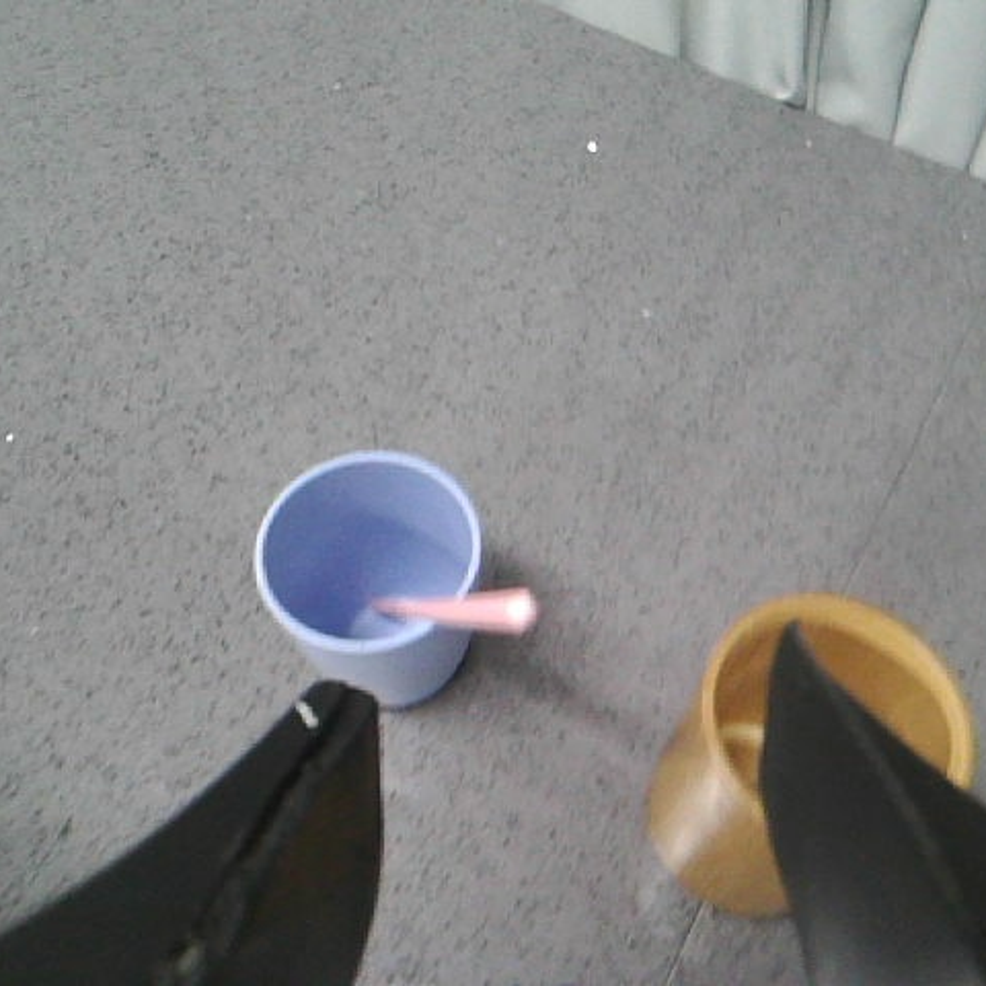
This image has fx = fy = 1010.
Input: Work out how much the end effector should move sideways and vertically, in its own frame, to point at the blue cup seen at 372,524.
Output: 7.5 cm left, 9.3 cm down
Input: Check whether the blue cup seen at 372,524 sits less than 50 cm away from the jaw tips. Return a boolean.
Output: True
